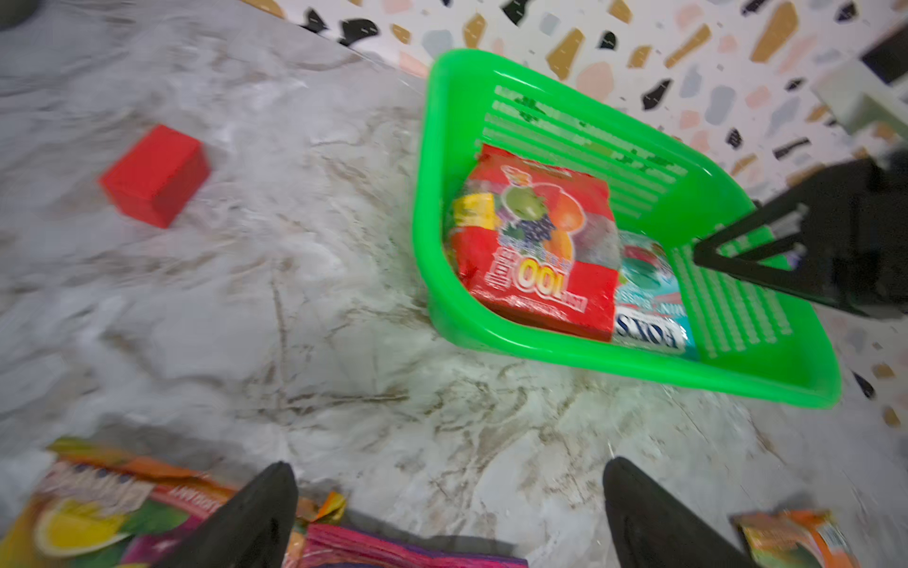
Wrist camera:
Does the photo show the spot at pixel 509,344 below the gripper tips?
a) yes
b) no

b) no

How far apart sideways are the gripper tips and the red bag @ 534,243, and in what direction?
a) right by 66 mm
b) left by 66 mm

a) right by 66 mm

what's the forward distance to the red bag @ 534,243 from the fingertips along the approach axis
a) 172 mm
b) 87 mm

a) 172 mm

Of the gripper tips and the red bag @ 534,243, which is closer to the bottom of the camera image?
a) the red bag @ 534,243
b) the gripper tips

b) the gripper tips

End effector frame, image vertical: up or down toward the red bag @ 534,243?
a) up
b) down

a) up

